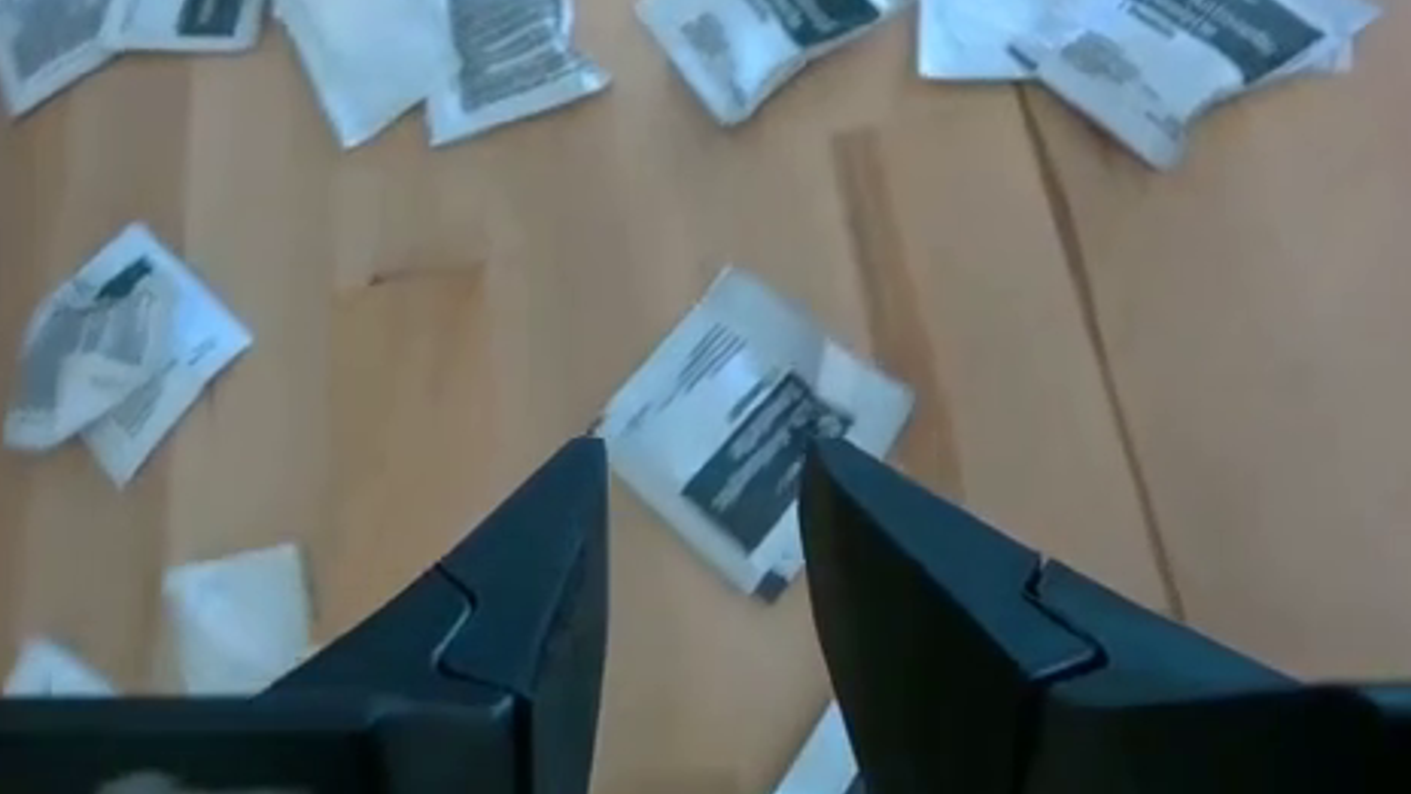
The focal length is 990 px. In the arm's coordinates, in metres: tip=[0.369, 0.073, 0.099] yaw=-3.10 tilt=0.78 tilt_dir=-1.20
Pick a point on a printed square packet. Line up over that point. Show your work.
Printed square packet: at (743, 433)
Where the gripper would land: (839, 591)
Offset right in the picture: about -0.018 m
Offset up in the picture: about 0.034 m
Picture right, in the arm's axes = (cos(yaw), sin(yaw)) = (cos(-3.10), sin(-3.10)) = (-0.999, -0.042)
Picture up, in the arm's axes = (-sin(yaw), cos(yaw)) = (0.042, -0.999)
Move = offset right * picture right + offset up * picture up = -0.018 * (-0.999, -0.042) + 0.034 * (0.042, -0.999) = (0.019, -0.033) m
Target = tip + move = (0.369, 0.073) + (0.019, -0.033) = (0.388, 0.040) m
Length of the move = sqrt(0.019^2 + (-0.033)^2) = 0.038 m
Lined up to begin with (within 0.02 m)? 0.038 >= 0.02, so no
